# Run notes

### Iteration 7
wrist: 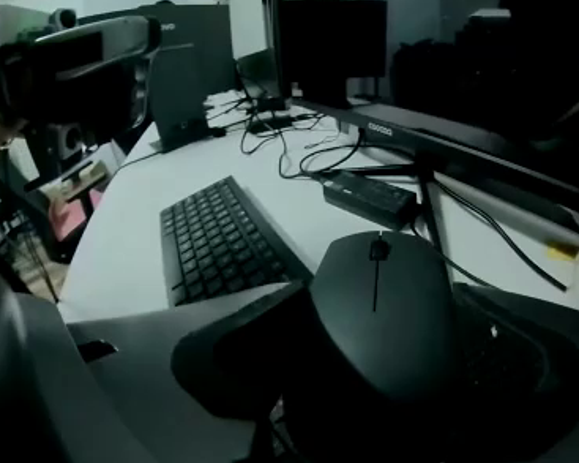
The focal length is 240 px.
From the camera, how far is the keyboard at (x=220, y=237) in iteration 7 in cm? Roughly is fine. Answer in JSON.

{"estimate_cm": 29}


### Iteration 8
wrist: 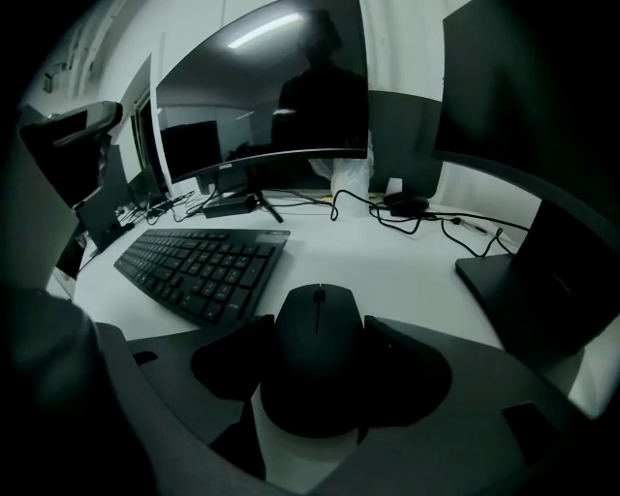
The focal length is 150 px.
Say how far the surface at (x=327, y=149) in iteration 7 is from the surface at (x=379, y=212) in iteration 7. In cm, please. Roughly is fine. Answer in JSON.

{"estimate_cm": 27}

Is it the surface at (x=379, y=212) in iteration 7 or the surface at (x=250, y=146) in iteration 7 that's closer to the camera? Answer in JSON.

{"estimate": "surface at (x=379, y=212) in iteration 7"}

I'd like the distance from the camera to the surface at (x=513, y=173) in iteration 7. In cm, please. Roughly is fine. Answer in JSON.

{"estimate_cm": 12}

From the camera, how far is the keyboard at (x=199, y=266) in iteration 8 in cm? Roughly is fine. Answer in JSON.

{"estimate_cm": 14}

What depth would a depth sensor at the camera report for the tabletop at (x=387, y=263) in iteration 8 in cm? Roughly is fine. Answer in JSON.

{"estimate_cm": 17}

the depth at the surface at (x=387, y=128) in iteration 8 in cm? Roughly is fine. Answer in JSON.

{"estimate_cm": 25}

